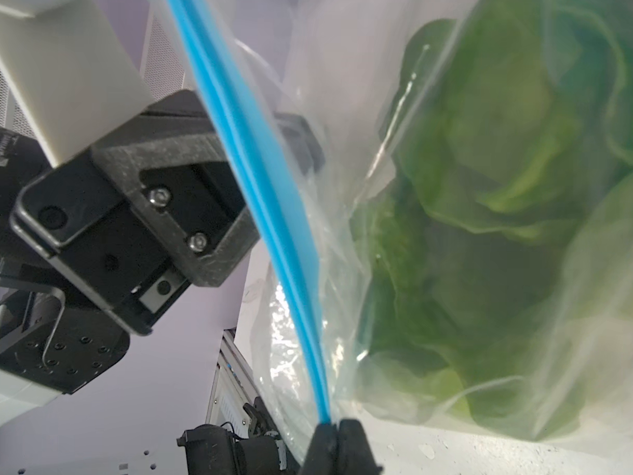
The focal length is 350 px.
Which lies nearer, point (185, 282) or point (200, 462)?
point (185, 282)

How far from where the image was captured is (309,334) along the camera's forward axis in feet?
0.262

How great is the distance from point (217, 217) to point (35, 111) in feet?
0.231

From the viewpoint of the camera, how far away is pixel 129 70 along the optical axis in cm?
14.9

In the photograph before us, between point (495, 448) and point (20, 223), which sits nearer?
point (20, 223)

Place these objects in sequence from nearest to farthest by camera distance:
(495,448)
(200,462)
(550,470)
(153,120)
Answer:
(153,120) → (550,470) → (495,448) → (200,462)

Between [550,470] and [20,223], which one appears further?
[550,470]

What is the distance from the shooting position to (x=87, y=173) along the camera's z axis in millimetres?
130

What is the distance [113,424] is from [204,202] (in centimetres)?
76.7

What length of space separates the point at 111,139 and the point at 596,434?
0.984 feet

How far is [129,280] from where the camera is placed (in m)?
0.143

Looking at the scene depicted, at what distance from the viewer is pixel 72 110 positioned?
0.136m

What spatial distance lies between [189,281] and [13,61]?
0.305 ft

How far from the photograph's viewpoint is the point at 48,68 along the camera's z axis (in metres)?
0.130

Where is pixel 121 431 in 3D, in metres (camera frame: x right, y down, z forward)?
(-0.393, 0.365, 0.724)

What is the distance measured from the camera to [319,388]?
83mm

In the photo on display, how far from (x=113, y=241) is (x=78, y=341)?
5.58 inches

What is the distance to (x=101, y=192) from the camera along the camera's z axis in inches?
5.19

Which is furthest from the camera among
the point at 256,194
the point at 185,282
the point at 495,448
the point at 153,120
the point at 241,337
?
the point at 241,337

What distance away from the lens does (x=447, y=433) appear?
11.64 inches

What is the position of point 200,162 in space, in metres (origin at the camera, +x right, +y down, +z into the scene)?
(-0.039, -0.024, 0.122)

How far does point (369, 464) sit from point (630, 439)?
22.2cm

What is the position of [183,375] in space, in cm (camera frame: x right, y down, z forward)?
(-28.3, 27.6, 76.3)
